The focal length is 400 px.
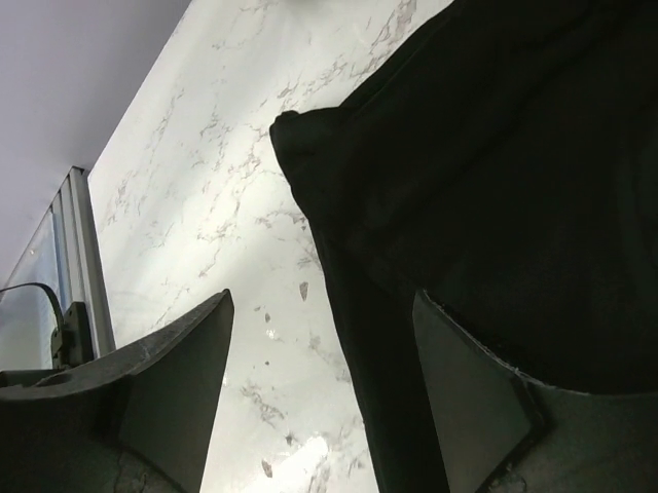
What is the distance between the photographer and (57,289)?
0.481 m

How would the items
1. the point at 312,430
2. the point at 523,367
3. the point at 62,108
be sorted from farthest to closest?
the point at 62,108 > the point at 312,430 > the point at 523,367

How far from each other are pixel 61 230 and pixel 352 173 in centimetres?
47.5

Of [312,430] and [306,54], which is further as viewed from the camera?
[306,54]

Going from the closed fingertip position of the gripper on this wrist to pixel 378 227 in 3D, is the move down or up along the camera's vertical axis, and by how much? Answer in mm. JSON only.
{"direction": "up", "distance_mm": 31}

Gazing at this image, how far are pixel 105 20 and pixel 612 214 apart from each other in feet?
1.668

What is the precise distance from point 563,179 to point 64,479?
6.86 inches

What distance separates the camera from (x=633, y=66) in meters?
0.148

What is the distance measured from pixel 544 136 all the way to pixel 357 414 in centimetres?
15.2

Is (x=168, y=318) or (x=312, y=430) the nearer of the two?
(x=312, y=430)

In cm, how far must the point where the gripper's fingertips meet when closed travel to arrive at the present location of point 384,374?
5.7

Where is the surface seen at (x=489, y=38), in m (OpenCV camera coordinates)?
(0.069, -0.089, 0.169)

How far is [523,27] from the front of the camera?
16.6 centimetres

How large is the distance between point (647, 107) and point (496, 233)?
0.221 feet

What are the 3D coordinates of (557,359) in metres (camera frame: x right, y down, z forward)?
(0.084, 0.041, 0.145)

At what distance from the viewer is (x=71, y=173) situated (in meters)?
0.538

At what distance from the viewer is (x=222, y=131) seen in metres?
0.322

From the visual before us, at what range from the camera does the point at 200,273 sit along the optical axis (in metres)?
0.305

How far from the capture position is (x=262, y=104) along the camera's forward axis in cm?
29.6

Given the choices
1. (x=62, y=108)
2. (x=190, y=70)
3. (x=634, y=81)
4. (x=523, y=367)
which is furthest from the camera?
(x=62, y=108)

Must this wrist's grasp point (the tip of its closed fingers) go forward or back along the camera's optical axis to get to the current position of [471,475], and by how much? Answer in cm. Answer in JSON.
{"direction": "back", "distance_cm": 5.6}

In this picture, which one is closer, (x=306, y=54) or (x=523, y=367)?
(x=523, y=367)

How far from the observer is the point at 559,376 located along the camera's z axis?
74 millimetres

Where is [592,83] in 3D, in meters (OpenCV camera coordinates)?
(0.104, -0.064, 0.155)

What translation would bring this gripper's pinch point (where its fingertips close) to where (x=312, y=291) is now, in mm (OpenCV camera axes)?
(-7, 4, 83)

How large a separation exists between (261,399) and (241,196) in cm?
13.9

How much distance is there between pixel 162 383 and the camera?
0.288 feet
